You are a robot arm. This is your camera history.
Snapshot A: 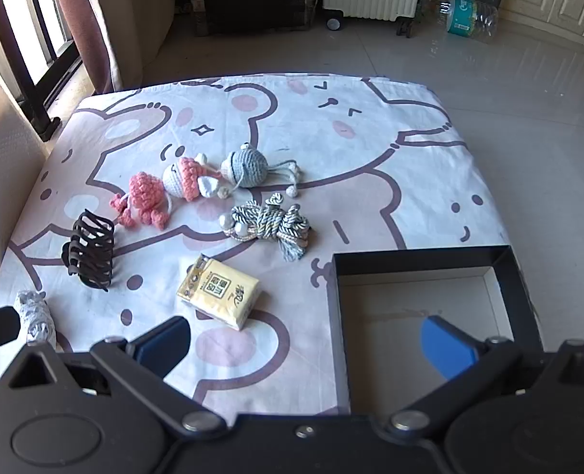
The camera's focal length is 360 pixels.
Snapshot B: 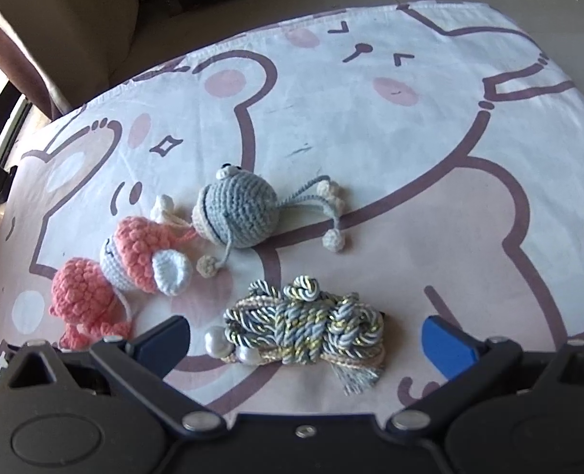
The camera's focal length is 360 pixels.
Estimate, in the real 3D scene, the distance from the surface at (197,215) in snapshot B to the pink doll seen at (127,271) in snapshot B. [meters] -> 0.059 m.
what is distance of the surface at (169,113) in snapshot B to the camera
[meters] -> 0.338 m.
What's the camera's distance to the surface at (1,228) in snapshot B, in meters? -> 0.355 m.
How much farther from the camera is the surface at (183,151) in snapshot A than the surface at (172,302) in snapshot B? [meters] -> 0.258 m.
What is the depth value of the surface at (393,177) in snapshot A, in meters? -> 0.465 m.
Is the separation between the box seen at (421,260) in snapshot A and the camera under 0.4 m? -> Yes.
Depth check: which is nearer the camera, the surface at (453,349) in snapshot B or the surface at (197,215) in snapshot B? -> The surface at (453,349) in snapshot B.
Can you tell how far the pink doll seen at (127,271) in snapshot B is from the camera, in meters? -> 0.213 m.
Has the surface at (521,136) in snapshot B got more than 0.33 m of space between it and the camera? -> No.
